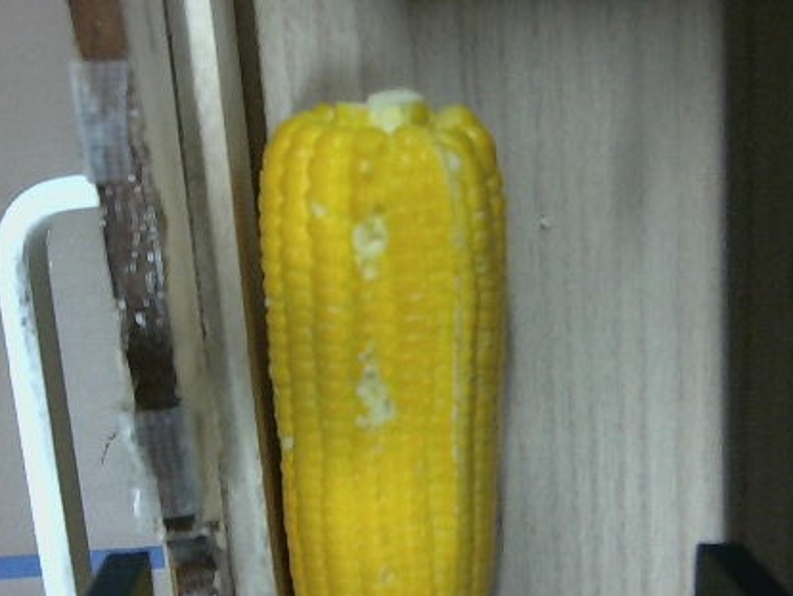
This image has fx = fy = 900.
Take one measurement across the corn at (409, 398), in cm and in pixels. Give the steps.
True size ≈ 5.1 cm
Opposite edges: (276, 401), (496, 397)
Size in pixels = √((496 - 276)² + (401 - 397)²) = 220 px
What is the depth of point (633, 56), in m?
0.25
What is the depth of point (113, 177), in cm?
16.2
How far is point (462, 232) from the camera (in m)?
0.19
